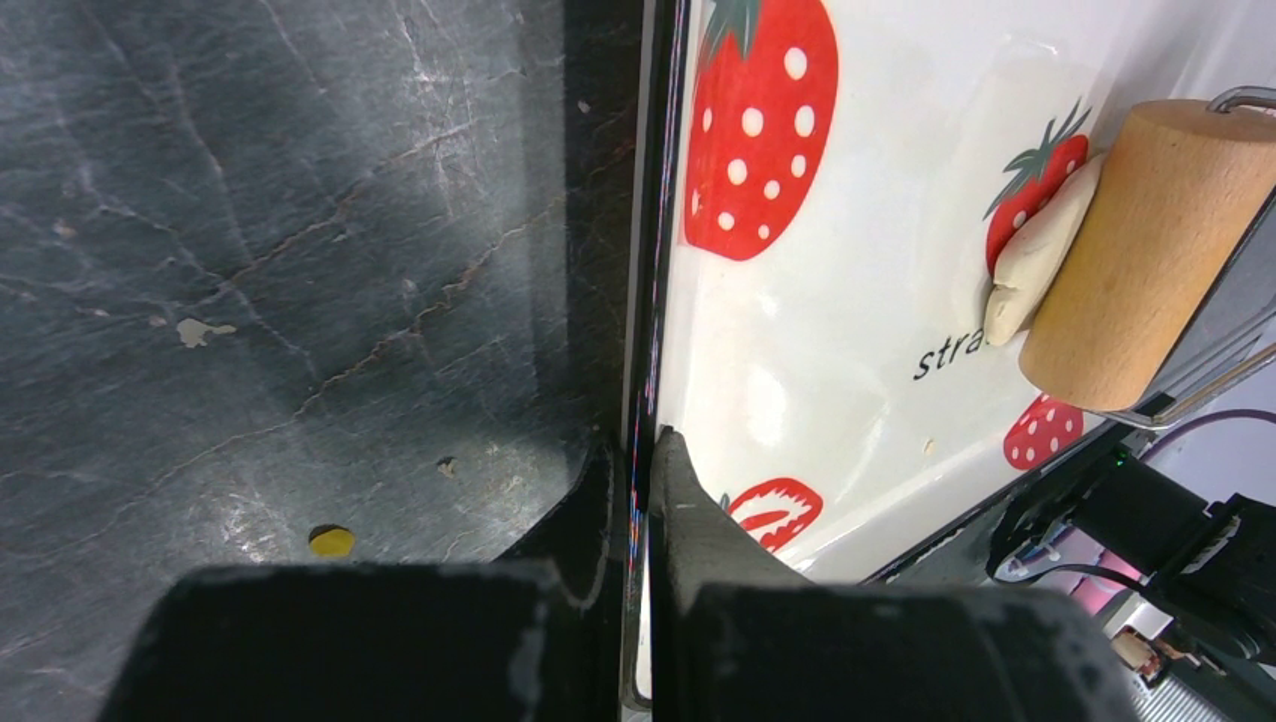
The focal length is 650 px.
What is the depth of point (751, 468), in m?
0.192
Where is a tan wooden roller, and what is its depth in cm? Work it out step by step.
Pixel: (1189, 172)
Edges: (1074, 404), (1220, 112)
Apparent size = sqrt((1220 - 1074)^2 + (404 - 112)^2) = 326 px
Physical size: about 9.7 cm
Distance from the camera = focal length * physical size / apparent size = 650 * 9.7 / 326 = 19.3 cm
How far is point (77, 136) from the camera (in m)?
0.071
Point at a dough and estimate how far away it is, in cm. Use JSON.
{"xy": [1034, 254], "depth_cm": 20.3}
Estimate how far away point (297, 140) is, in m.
0.083
